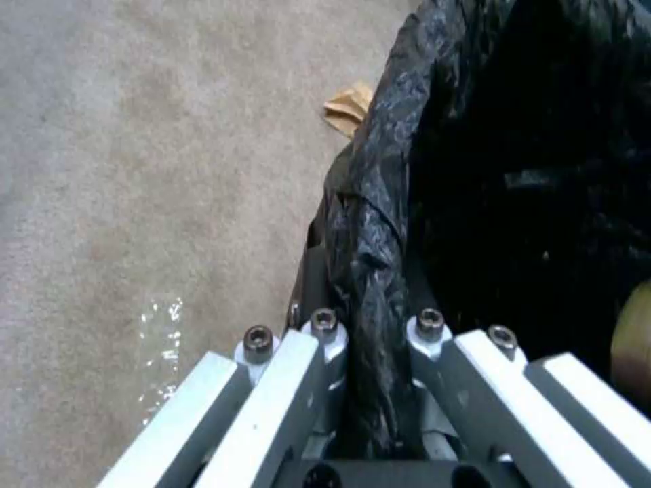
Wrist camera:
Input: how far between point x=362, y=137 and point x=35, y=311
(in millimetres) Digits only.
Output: 403
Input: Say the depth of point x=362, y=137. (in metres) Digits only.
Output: 0.122
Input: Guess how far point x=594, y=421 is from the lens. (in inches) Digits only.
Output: 2.6
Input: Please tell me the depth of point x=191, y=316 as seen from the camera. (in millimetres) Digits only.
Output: 410
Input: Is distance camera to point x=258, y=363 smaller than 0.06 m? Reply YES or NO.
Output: NO
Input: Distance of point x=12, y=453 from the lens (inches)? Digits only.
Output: 11.7
